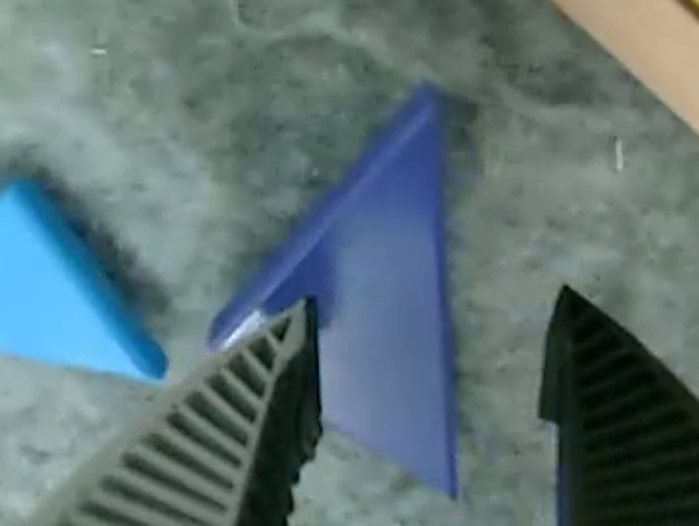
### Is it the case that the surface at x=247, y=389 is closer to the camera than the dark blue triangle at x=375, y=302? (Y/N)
Y

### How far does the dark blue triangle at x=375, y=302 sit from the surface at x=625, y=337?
roughly 36 mm

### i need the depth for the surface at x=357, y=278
roughly 128 mm

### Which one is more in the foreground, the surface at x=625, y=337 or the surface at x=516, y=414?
the surface at x=625, y=337

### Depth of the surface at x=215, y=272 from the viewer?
roughly 135 mm

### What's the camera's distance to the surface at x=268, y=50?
roughly 118 mm

